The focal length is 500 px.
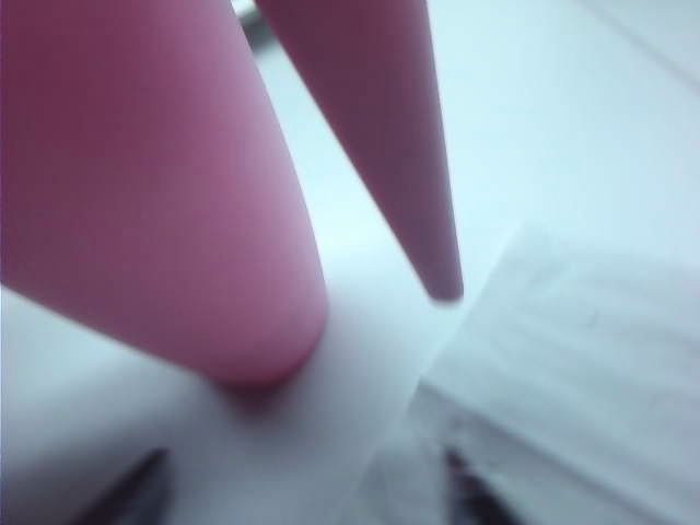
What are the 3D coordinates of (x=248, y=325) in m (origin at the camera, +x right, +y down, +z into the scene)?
(-0.039, 0.023, 0.181)

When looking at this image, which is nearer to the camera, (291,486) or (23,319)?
(291,486)

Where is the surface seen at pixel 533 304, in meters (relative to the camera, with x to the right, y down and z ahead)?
(0.075, 0.019, 0.212)

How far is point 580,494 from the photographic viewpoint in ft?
0.537

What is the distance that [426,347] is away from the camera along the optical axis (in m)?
0.218

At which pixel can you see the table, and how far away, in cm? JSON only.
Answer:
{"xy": [569, 98], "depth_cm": 28.4}

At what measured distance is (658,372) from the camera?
0.178 meters

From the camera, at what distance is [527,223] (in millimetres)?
241

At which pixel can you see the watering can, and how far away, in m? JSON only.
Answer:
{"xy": [143, 186], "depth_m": 0.114}

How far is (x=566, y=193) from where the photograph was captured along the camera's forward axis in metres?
0.244

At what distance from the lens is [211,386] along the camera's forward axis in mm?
248

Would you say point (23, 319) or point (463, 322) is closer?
point (463, 322)

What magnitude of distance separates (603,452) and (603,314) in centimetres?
5.5

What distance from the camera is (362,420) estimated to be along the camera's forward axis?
208mm

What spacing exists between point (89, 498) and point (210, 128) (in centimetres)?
20.0

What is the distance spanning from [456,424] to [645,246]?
0.110 metres

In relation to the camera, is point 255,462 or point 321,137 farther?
point 321,137

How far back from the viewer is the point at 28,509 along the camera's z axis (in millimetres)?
240

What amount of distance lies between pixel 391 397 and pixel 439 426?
24 mm
